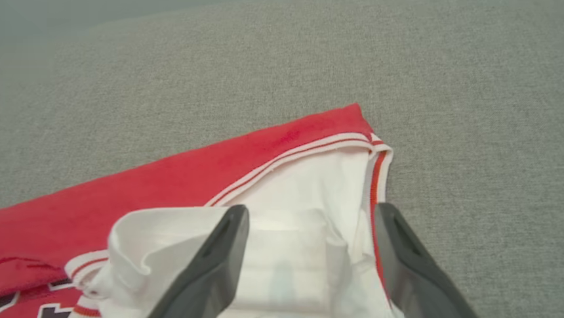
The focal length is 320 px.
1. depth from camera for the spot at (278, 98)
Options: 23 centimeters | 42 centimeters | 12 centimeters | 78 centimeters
23 centimeters
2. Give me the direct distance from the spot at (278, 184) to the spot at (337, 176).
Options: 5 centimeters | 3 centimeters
3 centimeters
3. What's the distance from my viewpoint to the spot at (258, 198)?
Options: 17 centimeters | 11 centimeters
17 centimeters
